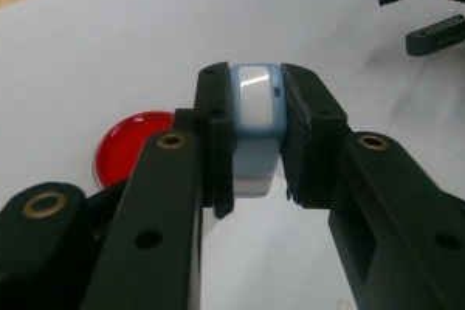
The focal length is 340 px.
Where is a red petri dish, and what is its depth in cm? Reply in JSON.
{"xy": [120, 146], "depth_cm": 23.3}
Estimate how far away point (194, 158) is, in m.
0.073
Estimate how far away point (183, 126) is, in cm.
9.1
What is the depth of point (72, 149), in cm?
24.4
